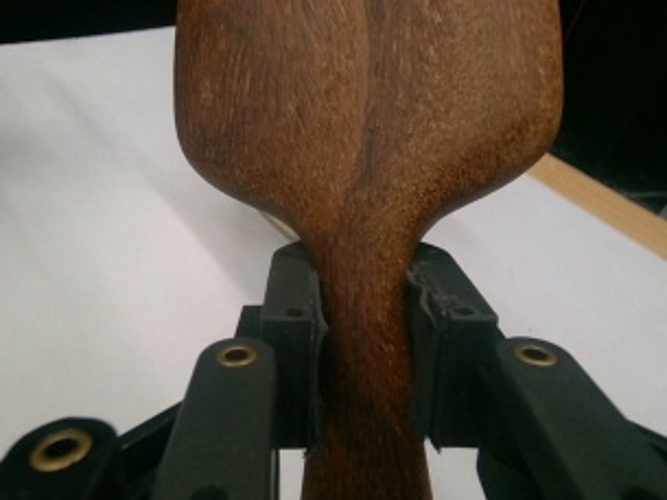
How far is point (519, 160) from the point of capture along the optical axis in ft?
0.274

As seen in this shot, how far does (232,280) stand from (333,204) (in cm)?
22.0

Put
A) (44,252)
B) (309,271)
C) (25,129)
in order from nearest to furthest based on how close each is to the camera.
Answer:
(309,271)
(44,252)
(25,129)

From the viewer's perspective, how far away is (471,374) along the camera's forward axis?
0.231 ft

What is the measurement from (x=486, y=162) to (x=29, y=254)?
0.286 meters

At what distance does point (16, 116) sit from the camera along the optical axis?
1.231ft

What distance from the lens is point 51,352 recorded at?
0.767ft

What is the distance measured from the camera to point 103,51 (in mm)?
485

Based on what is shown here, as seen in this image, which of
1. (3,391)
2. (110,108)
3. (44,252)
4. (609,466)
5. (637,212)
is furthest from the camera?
(637,212)

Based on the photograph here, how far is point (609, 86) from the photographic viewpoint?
1575 millimetres

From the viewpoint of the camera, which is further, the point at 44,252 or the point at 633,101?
the point at 633,101

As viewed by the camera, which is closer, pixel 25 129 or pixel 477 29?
pixel 477 29

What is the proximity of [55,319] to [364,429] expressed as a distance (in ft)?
0.750

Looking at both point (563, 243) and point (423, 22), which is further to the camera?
point (563, 243)

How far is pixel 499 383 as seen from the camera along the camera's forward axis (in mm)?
65

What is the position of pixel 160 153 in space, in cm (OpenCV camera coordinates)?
(-13.8, -7.7, 37.3)

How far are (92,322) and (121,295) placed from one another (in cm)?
2.2

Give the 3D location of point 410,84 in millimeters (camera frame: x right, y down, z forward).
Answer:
(13, -28, 79)

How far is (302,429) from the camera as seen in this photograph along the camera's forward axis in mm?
67

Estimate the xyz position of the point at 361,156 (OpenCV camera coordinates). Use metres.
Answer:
(0.005, -0.016, 0.079)

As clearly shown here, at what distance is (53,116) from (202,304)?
0.240 m

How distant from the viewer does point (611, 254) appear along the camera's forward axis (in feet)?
1.227
